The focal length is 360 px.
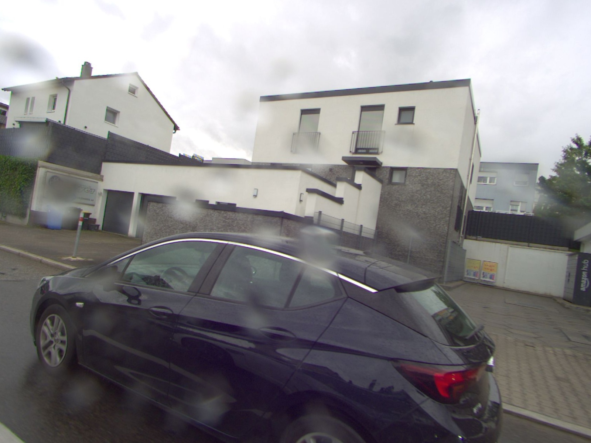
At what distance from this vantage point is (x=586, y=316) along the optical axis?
1272cm

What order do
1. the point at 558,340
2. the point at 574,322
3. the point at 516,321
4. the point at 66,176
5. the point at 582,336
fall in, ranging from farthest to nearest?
the point at 66,176, the point at 574,322, the point at 516,321, the point at 582,336, the point at 558,340

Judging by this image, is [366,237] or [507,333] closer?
[507,333]

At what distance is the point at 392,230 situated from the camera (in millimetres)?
16290

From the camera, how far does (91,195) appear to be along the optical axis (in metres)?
18.3

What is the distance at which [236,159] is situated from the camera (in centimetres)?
5499

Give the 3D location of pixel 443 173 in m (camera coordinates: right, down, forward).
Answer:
(6.18, -1.94, 15.59)

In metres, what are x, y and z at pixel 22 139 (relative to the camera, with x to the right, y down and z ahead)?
(-13.76, -3.99, 18.00)

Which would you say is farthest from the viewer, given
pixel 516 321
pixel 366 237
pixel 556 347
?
pixel 366 237

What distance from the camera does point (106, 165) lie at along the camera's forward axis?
61.4 ft

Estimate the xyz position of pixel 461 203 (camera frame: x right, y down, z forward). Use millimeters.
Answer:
(8228, -843, 18458)

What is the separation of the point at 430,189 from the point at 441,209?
0.92 meters

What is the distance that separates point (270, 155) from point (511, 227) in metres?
14.0

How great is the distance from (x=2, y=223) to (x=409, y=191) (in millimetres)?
18788

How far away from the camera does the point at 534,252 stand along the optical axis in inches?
790

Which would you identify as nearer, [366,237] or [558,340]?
[558,340]

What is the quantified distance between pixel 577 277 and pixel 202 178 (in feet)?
53.1

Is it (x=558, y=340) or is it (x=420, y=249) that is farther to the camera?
(x=420, y=249)

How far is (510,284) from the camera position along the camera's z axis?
2043 centimetres

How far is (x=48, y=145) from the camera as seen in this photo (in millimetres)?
16749

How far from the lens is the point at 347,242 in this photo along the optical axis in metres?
13.7

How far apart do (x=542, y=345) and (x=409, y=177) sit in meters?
10.4

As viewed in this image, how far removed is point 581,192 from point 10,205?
1278 inches
